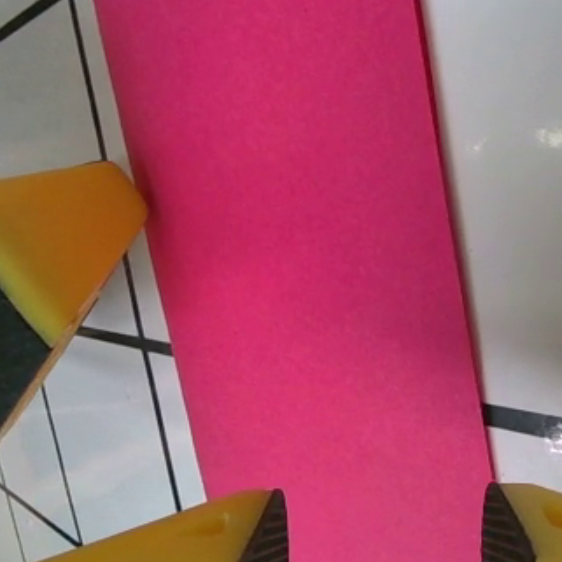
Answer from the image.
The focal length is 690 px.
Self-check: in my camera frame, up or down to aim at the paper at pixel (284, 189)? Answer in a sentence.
To point straight at the paper at pixel (284, 189), the robot's hand shifts in its camera picture up.
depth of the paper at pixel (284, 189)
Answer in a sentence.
Along the camera's viewing axis, the paper at pixel (284, 189) is 5.4 inches out.
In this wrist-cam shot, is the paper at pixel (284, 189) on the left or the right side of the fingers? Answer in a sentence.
To line up with the paper at pixel (284, 189), the gripper must shift left.
